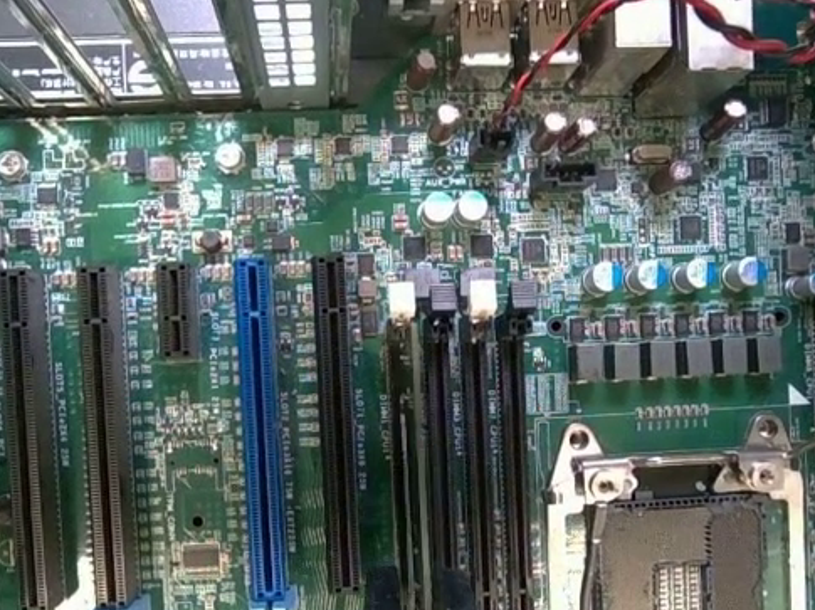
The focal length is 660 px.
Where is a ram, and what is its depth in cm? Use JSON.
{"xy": [420, 499], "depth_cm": 18.4}
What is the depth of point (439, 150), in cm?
18.5
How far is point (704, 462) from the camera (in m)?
0.19
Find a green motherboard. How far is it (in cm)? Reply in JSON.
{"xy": [190, 499], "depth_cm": 18.4}
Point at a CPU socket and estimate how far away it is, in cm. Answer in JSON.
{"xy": [678, 582], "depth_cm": 18.9}
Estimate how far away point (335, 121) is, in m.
0.18
